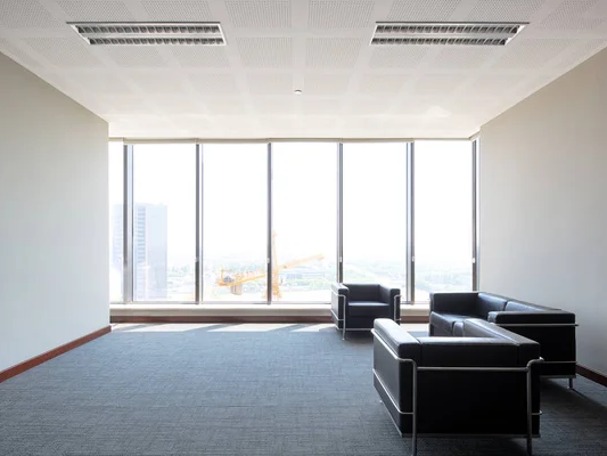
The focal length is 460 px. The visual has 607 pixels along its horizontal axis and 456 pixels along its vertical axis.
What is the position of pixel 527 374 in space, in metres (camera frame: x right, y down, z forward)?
(1.53, 1.00, 3.12)

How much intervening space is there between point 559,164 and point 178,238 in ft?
21.6

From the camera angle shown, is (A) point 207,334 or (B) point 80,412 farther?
(A) point 207,334

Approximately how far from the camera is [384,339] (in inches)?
142

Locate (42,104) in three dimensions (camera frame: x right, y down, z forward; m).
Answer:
(-3.26, -1.55, 5.69)

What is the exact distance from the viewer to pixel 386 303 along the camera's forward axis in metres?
7.29

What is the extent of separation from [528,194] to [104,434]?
5.75 meters

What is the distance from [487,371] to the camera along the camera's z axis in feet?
10.2

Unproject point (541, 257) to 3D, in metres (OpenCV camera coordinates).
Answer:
(3.09, 0.38, 5.93)

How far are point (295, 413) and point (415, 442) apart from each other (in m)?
1.21

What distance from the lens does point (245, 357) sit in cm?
592

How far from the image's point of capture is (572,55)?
4.91 meters

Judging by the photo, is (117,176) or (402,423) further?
(117,176)

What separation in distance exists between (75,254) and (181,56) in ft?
11.0

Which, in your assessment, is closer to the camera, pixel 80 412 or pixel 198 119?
pixel 80 412

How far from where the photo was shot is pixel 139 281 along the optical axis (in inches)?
351

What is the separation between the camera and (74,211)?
650 centimetres

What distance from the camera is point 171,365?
18.2ft

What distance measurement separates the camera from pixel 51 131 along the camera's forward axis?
5.89 m

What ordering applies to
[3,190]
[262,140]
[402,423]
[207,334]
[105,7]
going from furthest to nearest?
1. [262,140]
2. [207,334]
3. [3,190]
4. [105,7]
5. [402,423]

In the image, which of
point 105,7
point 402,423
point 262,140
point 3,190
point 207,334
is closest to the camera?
point 402,423

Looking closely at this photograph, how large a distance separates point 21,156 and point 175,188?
12.3 ft

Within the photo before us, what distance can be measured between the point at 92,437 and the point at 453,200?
738 cm
